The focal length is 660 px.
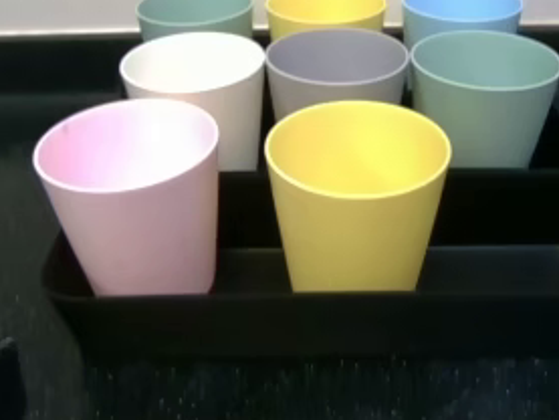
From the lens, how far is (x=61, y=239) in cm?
29.0

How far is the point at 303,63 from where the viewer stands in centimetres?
36.4

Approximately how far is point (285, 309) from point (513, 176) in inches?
5.27

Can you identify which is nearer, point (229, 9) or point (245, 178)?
point (245, 178)

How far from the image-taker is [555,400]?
0.263 metres

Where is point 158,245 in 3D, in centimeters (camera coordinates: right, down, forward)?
(-4.8, 1.4, 26.2)

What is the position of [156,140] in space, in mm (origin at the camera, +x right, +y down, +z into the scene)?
(-54, -31, 291)

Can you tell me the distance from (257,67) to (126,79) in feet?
0.215

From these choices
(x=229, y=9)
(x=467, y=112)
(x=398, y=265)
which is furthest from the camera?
(x=229, y=9)

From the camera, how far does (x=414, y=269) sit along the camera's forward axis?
0.273 meters

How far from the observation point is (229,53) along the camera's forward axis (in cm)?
35.4

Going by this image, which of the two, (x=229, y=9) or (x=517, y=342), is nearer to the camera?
(x=517, y=342)

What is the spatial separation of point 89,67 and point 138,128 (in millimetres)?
221

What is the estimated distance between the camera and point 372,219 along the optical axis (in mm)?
238

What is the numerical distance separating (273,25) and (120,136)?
0.486 ft

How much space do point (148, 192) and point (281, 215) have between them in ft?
0.178

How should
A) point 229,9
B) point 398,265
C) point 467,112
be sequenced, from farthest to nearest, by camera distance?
point 229,9
point 467,112
point 398,265

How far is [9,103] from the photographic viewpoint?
488 millimetres

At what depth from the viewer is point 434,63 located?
13.85 inches

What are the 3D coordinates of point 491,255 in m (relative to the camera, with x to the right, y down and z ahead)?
(0.109, 0.023, 0.333)

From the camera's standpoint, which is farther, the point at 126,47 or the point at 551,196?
the point at 126,47

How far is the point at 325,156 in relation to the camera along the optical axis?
0.292 metres

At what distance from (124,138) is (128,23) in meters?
0.222
